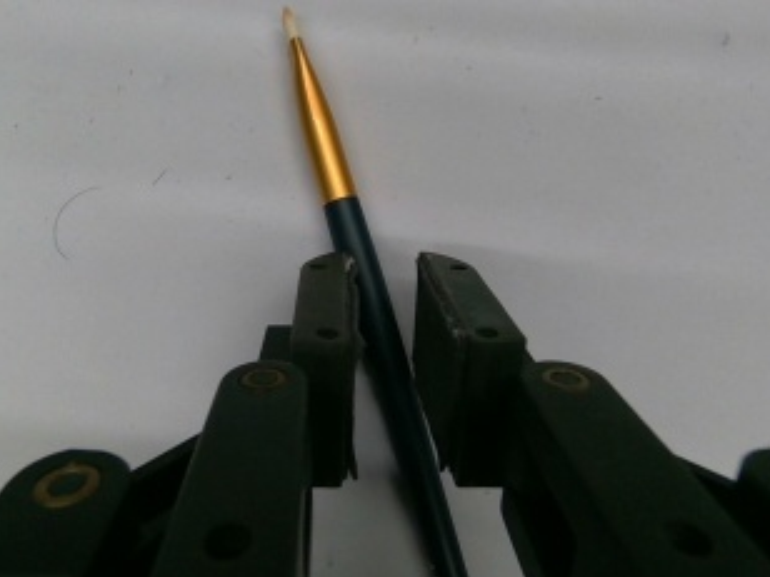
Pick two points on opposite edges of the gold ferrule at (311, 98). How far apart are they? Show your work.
Physical size ≈ 3.7 cm
Edges: (294, 38), (340, 199)
Size in the image = √((340 − 294)² + (199 − 38)²) = 167 px
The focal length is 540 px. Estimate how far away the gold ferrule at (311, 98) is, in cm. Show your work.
Distance from the camera = focal length × physical size ÷ size in the image = 540 × 3.7 ÷ 167 = 12.0 cm
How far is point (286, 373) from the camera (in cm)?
7.1
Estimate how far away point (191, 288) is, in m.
0.11
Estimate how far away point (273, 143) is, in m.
0.12
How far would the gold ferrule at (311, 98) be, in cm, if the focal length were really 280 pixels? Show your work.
Distance from the camera = focal length × physical size ÷ size in the image = 280 × 3.7 ÷ 167 = 6.2 cm
